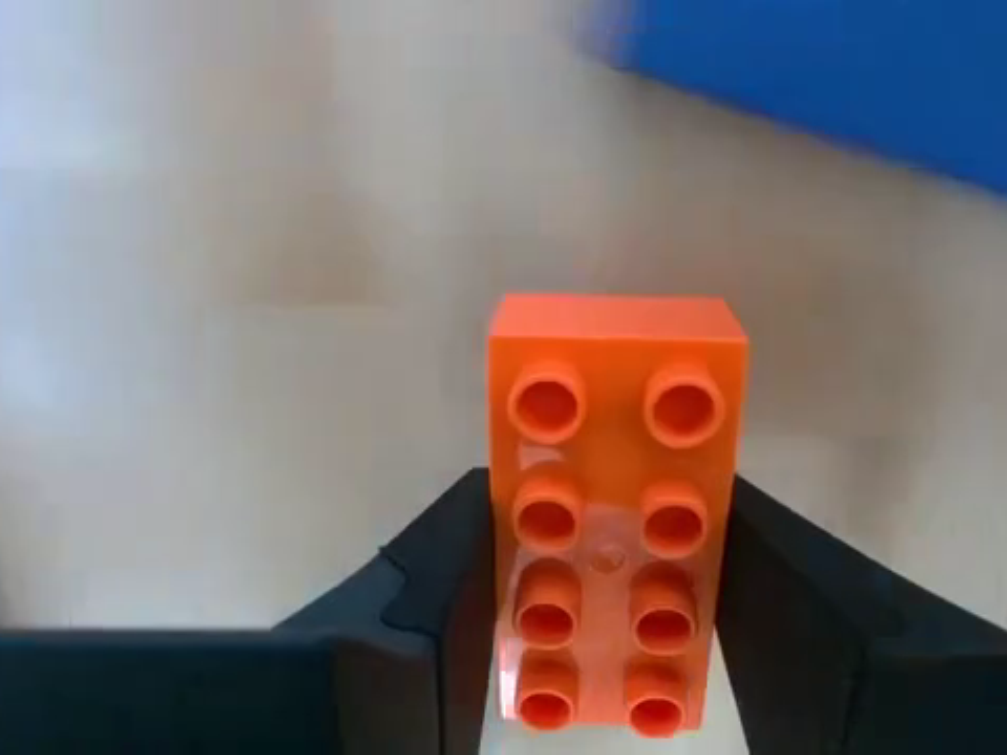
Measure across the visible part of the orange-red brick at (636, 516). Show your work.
True size ≈ 3.0 cm
Opposite edges: (493, 512), (726, 519)
Size in the image = √((726 − 493)² + (519 − 512)²) = 233 px
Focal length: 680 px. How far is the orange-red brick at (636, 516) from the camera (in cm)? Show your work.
Depth = focal length × true size ÷ size in the image = 680 × 3.0 ÷ 233 = 8.8 cm
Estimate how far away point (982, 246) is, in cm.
12.3
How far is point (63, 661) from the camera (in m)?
0.035
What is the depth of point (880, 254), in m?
0.117
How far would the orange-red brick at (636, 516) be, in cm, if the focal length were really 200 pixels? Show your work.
Depth = focal length × true size ÷ size in the image = 200 × 3.0 ÷ 233 = 2.6 cm
